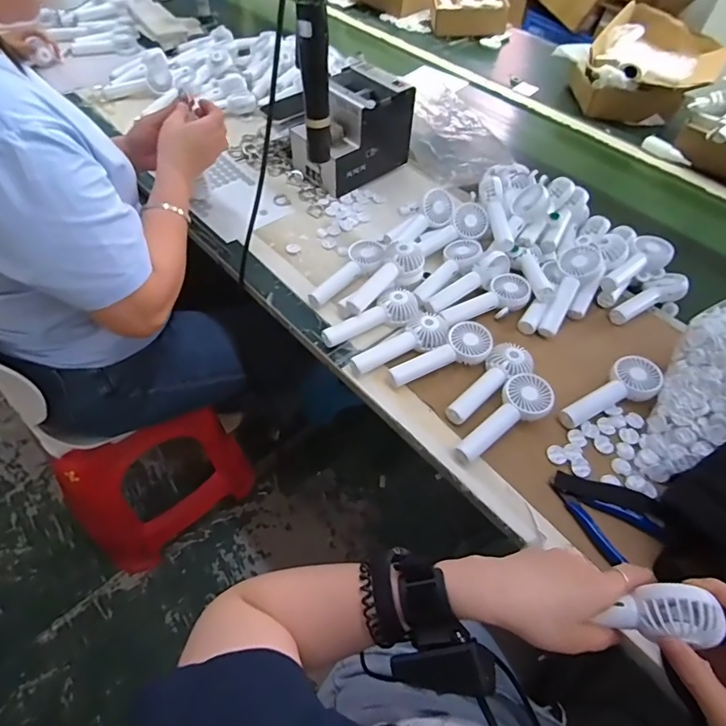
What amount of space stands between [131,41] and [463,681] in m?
1.431

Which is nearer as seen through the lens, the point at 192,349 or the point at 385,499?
the point at 192,349

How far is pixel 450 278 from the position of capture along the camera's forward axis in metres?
0.704

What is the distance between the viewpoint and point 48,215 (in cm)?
45.9

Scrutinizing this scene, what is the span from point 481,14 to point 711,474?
1.373m

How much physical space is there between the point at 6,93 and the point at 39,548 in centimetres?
106.6

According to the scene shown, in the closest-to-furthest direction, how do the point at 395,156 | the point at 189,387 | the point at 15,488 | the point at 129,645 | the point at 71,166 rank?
1. the point at 71,166
2. the point at 189,387
3. the point at 395,156
4. the point at 129,645
5. the point at 15,488

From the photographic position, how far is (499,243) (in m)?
0.695

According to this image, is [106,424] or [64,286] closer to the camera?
[64,286]

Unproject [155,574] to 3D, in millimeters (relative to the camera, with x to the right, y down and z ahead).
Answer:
(-481, 490, 1092)

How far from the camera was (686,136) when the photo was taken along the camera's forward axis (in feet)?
3.178

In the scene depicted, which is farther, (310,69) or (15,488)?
(15,488)

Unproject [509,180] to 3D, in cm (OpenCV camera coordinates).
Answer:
(24.1, -30.0, 77.4)

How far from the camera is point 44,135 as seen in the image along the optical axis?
0.438 meters

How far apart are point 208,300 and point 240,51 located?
59.6 cm

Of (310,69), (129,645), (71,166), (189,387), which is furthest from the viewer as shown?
(129,645)

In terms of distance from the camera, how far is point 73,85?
1.014 m

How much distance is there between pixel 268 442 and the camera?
50.69 inches

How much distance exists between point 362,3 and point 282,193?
101.6 cm

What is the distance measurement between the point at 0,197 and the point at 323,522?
38.85 inches

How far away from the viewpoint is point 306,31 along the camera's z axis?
1.891 feet

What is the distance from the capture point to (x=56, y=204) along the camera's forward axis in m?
0.459

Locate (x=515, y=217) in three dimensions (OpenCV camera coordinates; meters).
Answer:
(0.231, -0.222, 0.716)
